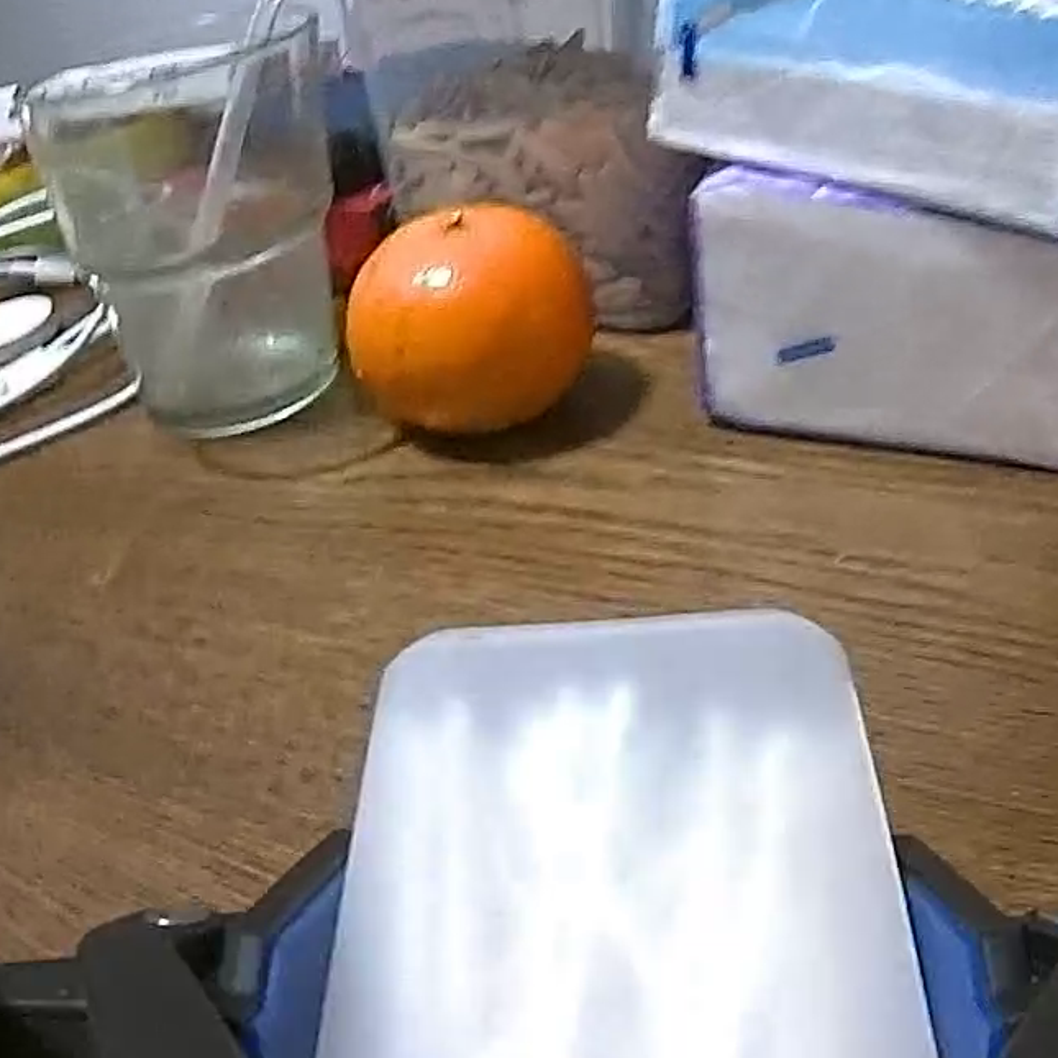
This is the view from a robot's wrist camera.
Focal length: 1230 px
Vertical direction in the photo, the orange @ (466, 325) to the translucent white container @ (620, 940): down.
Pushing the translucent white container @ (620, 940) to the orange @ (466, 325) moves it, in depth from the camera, farther
